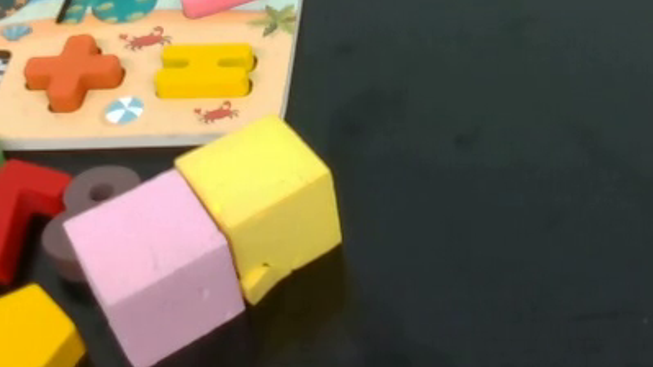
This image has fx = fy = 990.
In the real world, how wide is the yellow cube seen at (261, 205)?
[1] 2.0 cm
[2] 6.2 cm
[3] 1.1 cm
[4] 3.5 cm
[4] 3.5 cm
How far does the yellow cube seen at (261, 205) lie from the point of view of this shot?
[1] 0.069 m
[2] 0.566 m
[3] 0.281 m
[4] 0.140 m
[3] 0.281 m
